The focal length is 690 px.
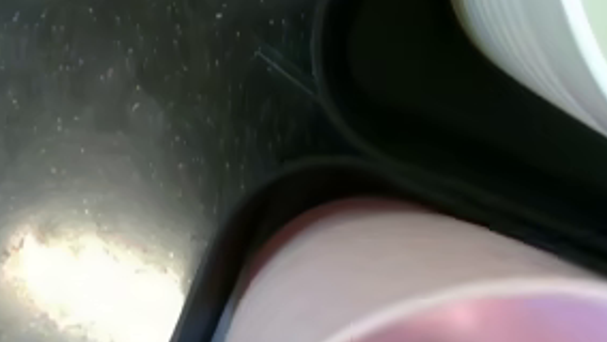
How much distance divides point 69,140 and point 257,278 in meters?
0.05

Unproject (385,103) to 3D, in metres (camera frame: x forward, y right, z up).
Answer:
(0.156, 0.017, 0.014)

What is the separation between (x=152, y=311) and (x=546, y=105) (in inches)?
3.93

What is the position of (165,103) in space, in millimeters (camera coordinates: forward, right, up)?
(156, -32, 15)

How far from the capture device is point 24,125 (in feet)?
0.51

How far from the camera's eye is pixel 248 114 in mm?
158

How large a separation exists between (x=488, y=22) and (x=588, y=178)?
0.05m

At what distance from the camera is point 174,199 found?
0.16 meters

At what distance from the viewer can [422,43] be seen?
15.5cm

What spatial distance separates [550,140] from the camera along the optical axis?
15.9 cm

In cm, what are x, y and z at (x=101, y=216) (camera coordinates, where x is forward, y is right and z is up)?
(15.9, -4.8, -1.1)

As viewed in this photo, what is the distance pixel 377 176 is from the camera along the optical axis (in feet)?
0.51

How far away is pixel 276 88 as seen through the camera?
0.16 meters

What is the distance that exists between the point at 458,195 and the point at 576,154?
0.03m

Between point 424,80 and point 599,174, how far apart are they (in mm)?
43

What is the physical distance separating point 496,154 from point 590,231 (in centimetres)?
2.7

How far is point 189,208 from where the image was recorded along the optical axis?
160mm

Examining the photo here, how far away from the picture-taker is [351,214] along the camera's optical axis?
0.16 meters
